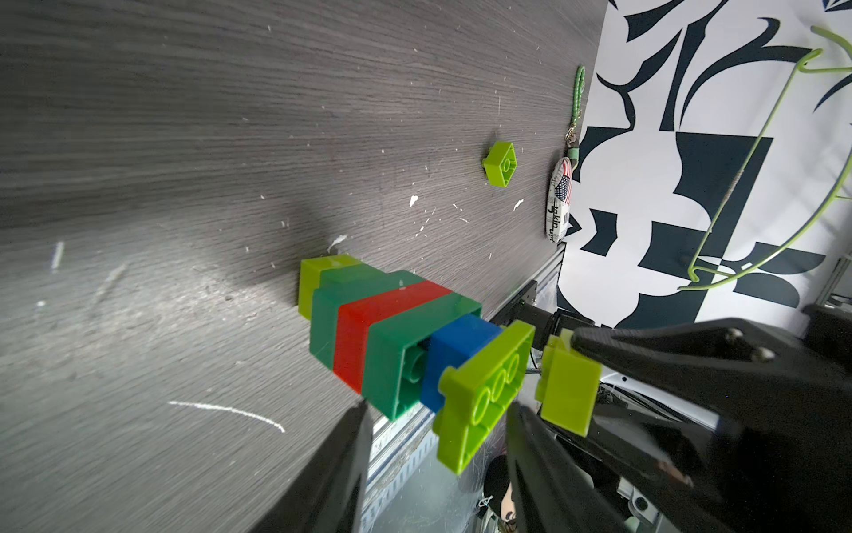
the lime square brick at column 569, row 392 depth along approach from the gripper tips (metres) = 0.028
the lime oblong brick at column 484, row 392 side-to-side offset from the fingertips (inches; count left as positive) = -0.7
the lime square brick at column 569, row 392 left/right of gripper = right
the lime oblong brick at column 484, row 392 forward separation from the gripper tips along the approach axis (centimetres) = 0.6
